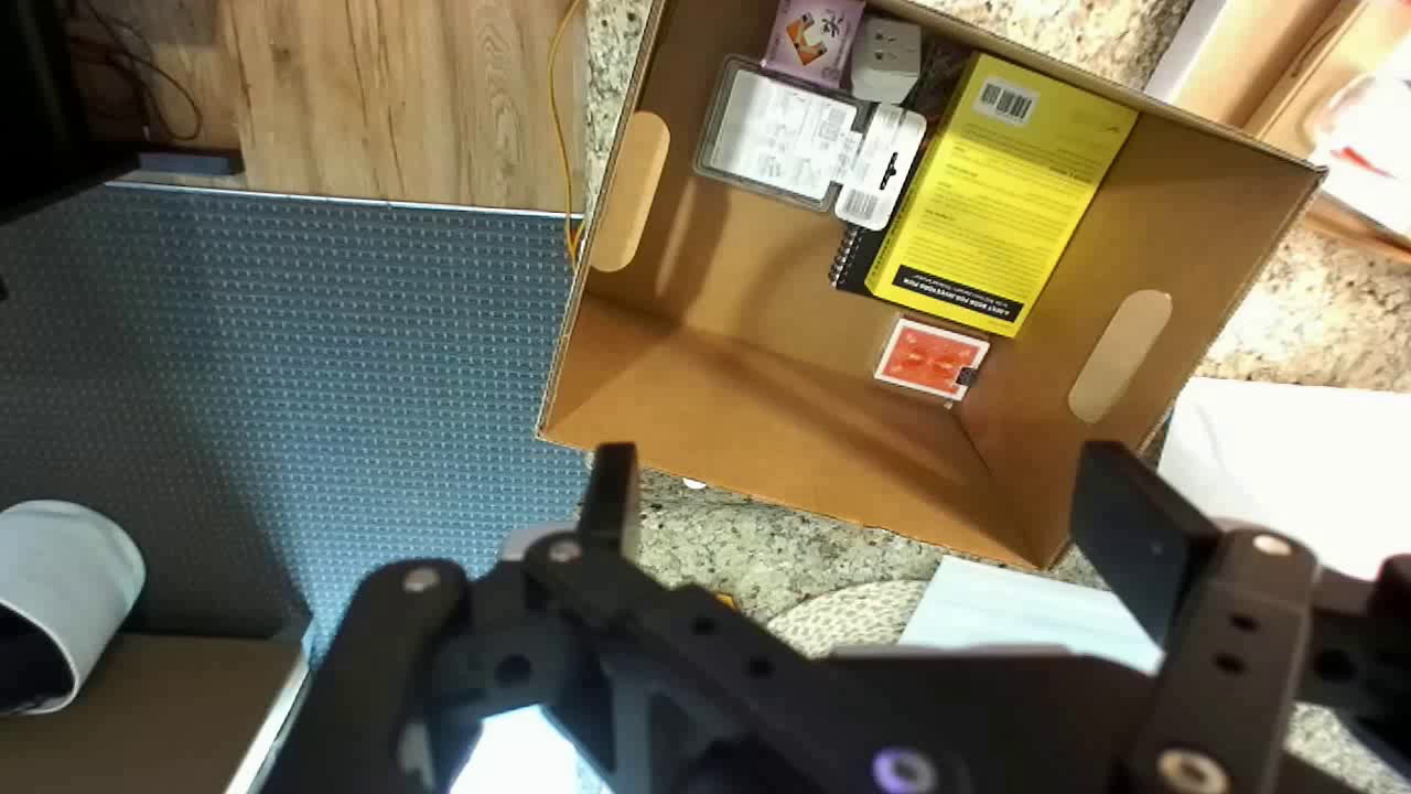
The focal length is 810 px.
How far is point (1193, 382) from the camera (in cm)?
77.3
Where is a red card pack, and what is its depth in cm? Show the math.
Location: (932, 360)
Endpoints: (885, 347), (976, 372)
Size in pixels = √((976 - 885)² + (372 - 347)²) = 94 px
Actual size ≈ 9.3 cm
Distance = focal length × actual size / size in pixels = 810 × 9.3 / 94 = 80.1 cm
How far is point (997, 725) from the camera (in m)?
0.085
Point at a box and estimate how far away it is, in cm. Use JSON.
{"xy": [773, 437], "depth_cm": 63.3}
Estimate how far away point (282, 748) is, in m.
0.080
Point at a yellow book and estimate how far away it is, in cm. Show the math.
Location: (1002, 188)
Endpoints: (920, 157), (1070, 240)
Size in pixels = √((1070 - 920)² + (240 - 157)²) = 171 px
Actual size ≈ 14.9 cm
Distance = focal length × actual size / size in pixels = 810 × 14.9 / 171 = 70.6 cm
